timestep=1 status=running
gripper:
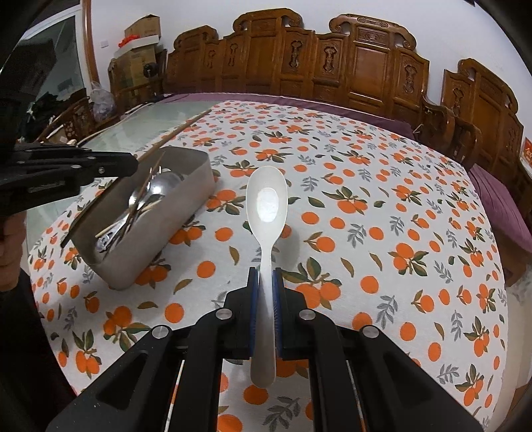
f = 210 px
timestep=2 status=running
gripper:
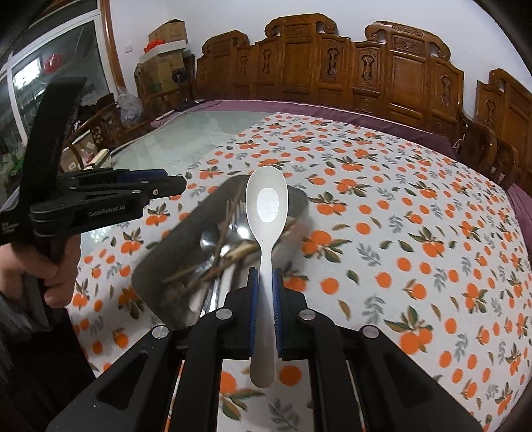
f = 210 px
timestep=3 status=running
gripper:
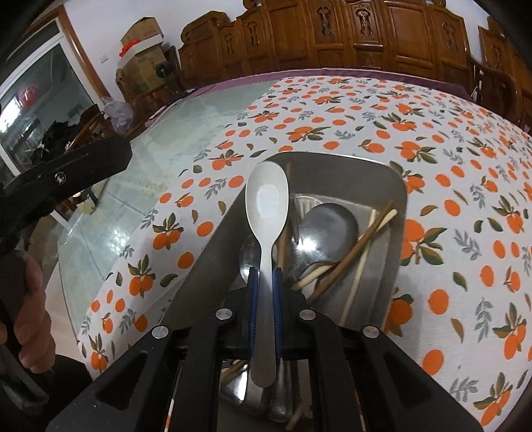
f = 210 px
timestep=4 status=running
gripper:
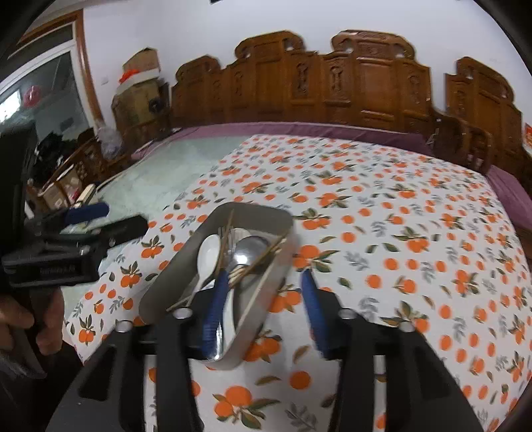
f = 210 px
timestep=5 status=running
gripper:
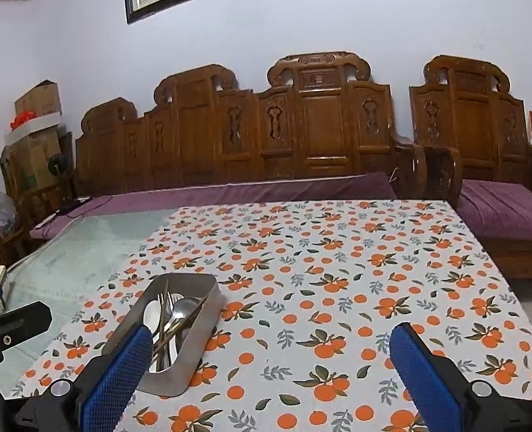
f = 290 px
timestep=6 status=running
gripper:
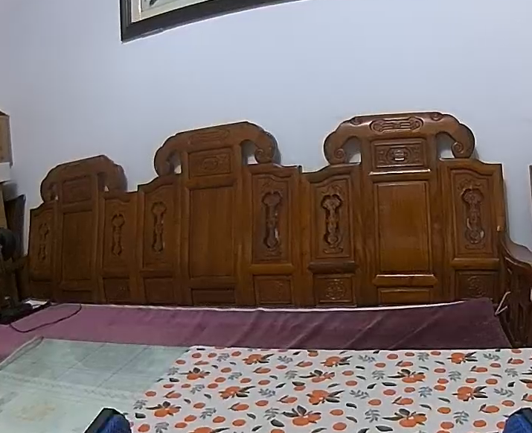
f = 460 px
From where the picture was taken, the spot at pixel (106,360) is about 99.8 centimetres away.
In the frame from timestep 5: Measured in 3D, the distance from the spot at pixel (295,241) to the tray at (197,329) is 34.1 centimetres.
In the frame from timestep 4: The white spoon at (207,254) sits 26.8 centimetres from the camera.
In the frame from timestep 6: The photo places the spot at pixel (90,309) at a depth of 185.3 centimetres.
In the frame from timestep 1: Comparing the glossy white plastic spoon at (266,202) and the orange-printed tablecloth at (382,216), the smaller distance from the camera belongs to the glossy white plastic spoon.
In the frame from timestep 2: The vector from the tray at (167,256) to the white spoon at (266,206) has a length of 14.7 centimetres.
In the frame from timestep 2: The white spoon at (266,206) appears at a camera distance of 15.9 centimetres.
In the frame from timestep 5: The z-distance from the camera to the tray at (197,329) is 37.0 centimetres.
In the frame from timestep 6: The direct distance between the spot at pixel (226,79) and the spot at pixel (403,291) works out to 105.0 centimetres.
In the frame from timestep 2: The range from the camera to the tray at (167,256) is 22.5 centimetres.
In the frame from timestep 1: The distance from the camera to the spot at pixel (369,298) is 17.7 centimetres.
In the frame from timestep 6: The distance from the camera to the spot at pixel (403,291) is 147.4 centimetres.
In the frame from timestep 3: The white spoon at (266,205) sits 15.7 centimetres from the camera.
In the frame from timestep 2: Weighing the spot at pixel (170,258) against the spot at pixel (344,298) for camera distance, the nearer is the spot at pixel (344,298).
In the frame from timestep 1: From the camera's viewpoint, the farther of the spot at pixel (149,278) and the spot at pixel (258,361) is the spot at pixel (149,278).
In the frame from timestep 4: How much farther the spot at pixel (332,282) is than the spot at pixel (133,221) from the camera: 10.7 centimetres.
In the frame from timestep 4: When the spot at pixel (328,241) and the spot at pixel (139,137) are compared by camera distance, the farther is the spot at pixel (139,137).
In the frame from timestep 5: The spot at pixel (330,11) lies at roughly 123.9 centimetres from the camera.
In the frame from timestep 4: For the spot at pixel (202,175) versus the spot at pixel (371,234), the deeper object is the spot at pixel (202,175).
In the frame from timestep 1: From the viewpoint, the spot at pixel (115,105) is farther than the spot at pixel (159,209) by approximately 105.5 centimetres.
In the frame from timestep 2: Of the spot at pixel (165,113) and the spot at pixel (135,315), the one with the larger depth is the spot at pixel (165,113).
